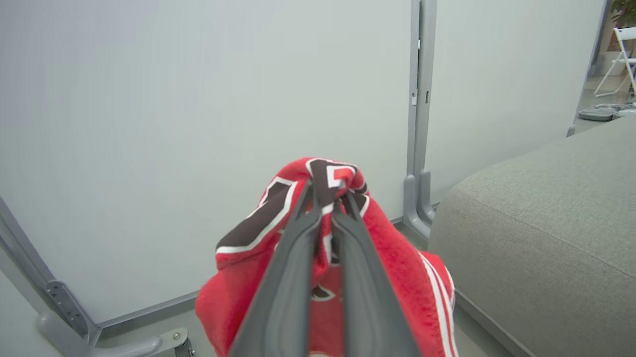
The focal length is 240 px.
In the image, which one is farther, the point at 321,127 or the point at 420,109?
the point at 420,109

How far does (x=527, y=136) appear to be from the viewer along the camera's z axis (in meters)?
1.01

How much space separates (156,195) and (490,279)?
0.70 meters

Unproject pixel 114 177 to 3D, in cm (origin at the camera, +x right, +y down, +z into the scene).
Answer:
(-42.0, 1.7, 48.3)

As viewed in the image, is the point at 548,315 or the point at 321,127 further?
the point at 321,127

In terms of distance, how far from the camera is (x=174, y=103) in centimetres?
48.0

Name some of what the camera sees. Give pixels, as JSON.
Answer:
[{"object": "bunched red cloth", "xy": [397, 258]}]

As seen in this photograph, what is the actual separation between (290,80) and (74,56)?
392mm

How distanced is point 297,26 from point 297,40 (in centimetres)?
2.8

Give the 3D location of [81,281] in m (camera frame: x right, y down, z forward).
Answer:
(-0.541, 0.256, 0.519)

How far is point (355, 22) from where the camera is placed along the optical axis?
56.8 centimetres

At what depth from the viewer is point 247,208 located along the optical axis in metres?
0.62

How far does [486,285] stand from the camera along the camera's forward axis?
0.45 metres

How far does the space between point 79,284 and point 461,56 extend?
1.18m

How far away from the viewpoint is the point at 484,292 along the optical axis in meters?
0.46

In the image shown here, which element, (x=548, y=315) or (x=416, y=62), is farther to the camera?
(x=416, y=62)

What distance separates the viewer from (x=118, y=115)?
0.45 m

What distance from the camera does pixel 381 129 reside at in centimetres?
70.5
